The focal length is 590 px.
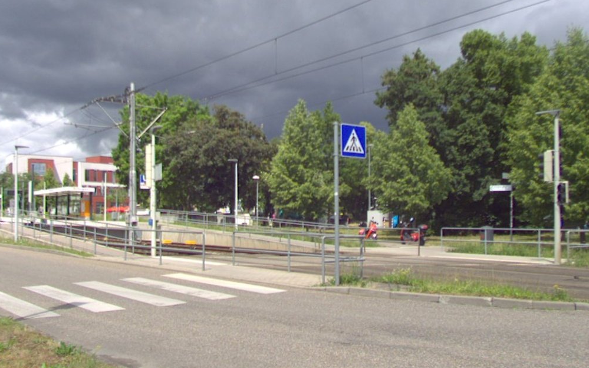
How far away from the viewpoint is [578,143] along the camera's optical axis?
2472cm

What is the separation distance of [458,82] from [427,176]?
6067mm

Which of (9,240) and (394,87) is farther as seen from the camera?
(394,87)

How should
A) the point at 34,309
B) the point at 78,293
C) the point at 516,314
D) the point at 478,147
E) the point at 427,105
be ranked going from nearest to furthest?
the point at 516,314, the point at 34,309, the point at 78,293, the point at 427,105, the point at 478,147

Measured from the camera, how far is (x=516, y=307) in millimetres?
8668

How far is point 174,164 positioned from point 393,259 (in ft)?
93.7

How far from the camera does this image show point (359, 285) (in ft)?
36.8

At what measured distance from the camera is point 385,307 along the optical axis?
8878 millimetres

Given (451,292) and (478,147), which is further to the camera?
(478,147)

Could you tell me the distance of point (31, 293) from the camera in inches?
428

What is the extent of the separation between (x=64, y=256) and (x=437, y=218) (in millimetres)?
25704

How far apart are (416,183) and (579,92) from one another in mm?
8903

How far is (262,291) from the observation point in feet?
35.7

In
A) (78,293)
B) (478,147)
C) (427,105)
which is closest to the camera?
(78,293)

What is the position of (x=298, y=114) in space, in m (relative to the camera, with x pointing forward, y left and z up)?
(40.30, -0.16, 4.56)

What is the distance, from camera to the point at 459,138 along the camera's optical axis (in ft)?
121

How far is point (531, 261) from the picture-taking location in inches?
736

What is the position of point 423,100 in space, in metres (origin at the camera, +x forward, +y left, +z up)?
(37.39, -7.88, 5.01)

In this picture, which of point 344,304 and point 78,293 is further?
point 78,293

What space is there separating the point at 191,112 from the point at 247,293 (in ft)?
151

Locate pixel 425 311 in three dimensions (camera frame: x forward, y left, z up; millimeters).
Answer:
(8580, -1880, -1787)

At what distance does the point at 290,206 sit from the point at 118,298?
28559 millimetres

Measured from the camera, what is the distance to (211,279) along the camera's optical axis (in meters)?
12.8
